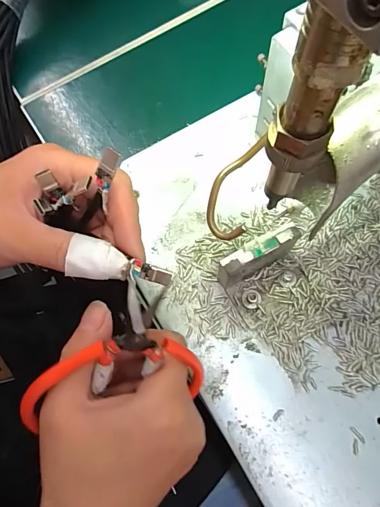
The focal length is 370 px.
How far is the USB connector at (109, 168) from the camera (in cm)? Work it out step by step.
Edge pixels: (114, 149), (100, 188)
Physical span: about 1.7 cm
Span in pixels = sqrt((114 - 100)^2 + (188 - 149)^2) = 41 px
Distance = focal length * physical span / span in pixels = 370 * 1.7 / 41 = 15.3 cm
